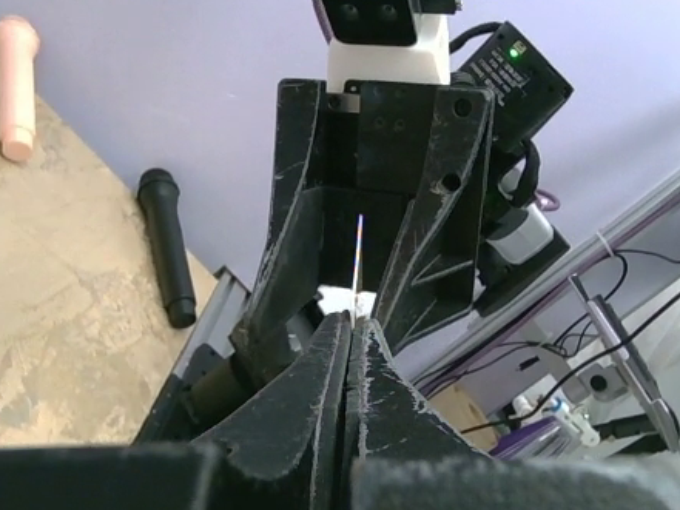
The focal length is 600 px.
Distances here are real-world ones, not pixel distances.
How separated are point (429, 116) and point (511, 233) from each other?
0.197m

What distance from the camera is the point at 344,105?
27.8 cm

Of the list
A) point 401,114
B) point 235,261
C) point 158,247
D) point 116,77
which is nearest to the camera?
point 401,114

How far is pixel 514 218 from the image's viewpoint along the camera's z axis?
39.5 centimetres

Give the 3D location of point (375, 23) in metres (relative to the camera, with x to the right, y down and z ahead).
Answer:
(0.016, -0.102, 0.260)

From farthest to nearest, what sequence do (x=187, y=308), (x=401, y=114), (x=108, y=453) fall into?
(x=187, y=308), (x=401, y=114), (x=108, y=453)

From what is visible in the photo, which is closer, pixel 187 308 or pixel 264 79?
pixel 187 308

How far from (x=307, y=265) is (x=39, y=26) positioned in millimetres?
614

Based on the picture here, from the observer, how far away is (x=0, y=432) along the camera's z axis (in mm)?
389

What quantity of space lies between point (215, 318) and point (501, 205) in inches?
16.76

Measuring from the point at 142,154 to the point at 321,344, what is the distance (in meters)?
0.700

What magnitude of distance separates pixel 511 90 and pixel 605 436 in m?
1.352

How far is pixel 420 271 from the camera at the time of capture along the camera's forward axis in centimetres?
23.8

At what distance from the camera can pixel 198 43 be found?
2.358 ft

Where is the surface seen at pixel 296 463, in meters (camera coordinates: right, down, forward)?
(-0.005, 0.022, 0.066)

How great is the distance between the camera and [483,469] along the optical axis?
1.27 inches

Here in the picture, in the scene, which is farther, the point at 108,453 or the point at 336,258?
the point at 336,258

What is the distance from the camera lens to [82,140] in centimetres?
73.7

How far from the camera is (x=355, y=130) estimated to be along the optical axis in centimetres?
27.9

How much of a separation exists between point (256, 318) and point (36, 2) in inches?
25.61

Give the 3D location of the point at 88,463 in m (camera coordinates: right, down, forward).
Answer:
(-0.014, 0.011, 0.034)

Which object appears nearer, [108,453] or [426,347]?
[108,453]

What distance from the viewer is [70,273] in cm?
54.8
